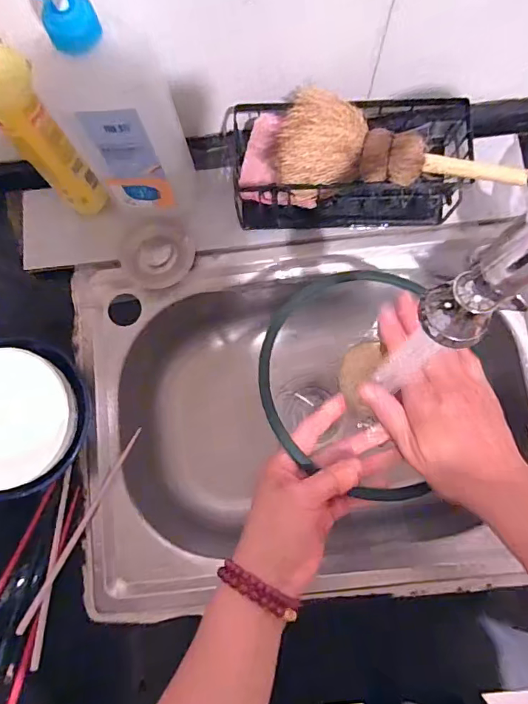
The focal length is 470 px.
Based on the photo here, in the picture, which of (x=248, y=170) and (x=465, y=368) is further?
(x=248, y=170)

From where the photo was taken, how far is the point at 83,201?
53.8 cm

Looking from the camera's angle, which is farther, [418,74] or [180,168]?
[418,74]

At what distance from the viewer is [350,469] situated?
375mm

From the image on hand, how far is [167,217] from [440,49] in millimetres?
380

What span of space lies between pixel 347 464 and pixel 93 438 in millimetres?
315

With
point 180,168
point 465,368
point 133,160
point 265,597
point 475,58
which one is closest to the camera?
point 265,597

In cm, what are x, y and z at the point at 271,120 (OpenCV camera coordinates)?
(0.8, -24.8, 49.9)

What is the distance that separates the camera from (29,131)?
41.9cm

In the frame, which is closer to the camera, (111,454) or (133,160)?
(133,160)

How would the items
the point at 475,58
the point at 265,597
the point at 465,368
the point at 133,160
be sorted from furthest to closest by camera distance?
the point at 475,58 > the point at 133,160 > the point at 465,368 > the point at 265,597

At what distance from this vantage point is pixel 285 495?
34.9cm

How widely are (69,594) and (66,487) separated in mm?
115

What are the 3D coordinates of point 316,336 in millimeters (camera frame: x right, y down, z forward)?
(75, -22, 664)

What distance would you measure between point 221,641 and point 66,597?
287 mm

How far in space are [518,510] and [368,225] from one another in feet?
1.170

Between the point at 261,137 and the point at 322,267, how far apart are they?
0.527ft

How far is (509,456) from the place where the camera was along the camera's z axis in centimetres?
35.0

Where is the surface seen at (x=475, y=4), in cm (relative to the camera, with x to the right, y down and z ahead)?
(23.6, -38.8, 52.4)

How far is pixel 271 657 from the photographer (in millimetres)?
325

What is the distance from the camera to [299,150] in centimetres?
43.8

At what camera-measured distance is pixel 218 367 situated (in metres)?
0.699

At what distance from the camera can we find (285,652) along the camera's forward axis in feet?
2.350
